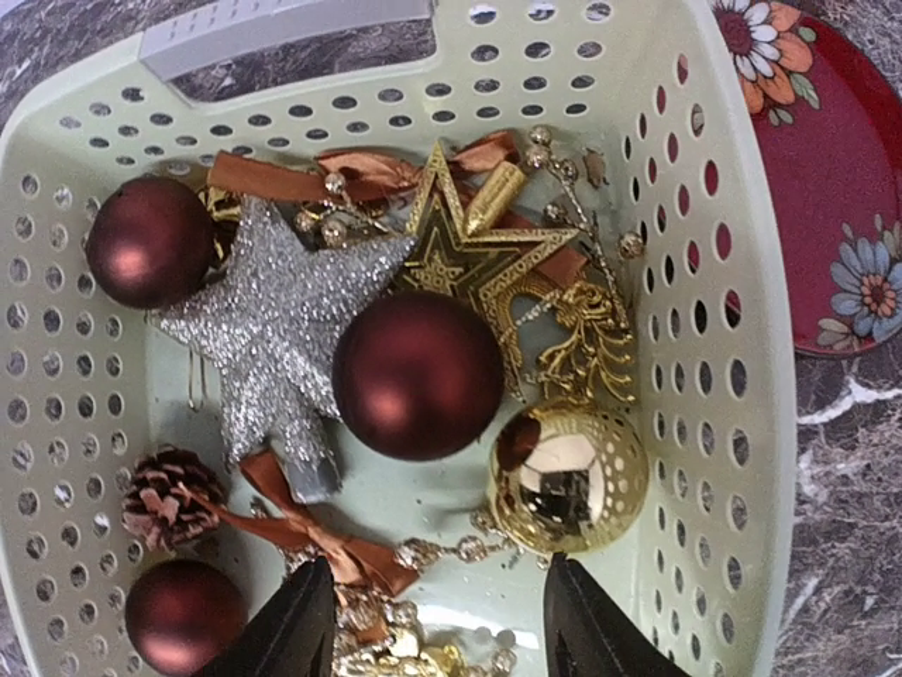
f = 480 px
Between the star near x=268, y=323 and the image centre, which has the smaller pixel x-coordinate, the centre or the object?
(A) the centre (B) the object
B

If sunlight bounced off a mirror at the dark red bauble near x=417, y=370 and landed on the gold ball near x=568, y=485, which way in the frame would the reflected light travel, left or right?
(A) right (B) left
A

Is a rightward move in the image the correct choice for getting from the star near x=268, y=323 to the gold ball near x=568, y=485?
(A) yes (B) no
A

